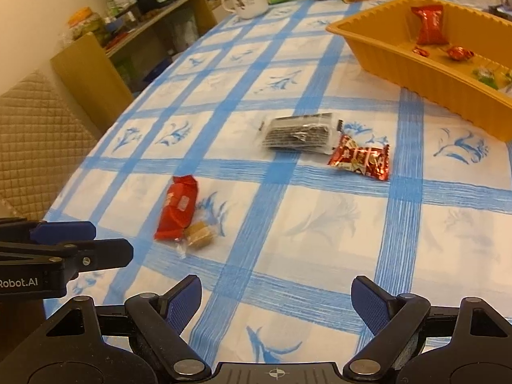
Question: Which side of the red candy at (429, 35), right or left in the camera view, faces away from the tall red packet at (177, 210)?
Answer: right

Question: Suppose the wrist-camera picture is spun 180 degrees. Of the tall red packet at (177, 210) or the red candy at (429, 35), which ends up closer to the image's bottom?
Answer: the red candy

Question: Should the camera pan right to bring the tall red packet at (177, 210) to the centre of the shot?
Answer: no

